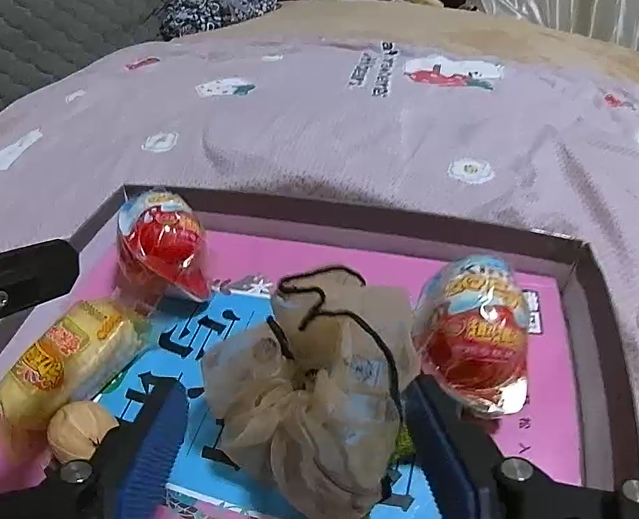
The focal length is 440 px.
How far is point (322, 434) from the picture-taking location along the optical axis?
0.12 meters

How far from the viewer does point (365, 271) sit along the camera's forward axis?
246 mm

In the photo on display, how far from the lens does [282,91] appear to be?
46.1 cm

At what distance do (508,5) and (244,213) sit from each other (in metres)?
2.18

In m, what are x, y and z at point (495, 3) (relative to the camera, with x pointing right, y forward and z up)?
(0.889, 1.767, 1.279)

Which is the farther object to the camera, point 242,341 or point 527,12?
point 527,12

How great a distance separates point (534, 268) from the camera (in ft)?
0.77

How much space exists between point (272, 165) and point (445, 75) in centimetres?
33.0

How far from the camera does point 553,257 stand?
0.756 feet

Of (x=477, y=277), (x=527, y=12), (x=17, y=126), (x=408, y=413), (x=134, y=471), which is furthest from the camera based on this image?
(x=527, y=12)

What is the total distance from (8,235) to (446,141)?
37.7 cm

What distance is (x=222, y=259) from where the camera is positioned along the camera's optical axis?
260 mm

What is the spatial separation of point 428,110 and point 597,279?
0.27 m

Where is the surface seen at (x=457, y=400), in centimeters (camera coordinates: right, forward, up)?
(5.6, 16.3, -5.6)

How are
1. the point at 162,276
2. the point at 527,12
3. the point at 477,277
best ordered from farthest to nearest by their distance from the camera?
the point at 527,12 → the point at 162,276 → the point at 477,277

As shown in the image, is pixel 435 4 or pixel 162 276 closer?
pixel 162 276

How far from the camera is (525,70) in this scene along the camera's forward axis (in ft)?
1.88

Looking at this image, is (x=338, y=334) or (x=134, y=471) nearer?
(x=134, y=471)

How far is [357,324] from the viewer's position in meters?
0.13

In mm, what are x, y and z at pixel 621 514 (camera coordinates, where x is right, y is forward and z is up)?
(57, 55, -46)

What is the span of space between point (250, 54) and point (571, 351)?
0.60m

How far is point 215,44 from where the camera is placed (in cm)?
68.1
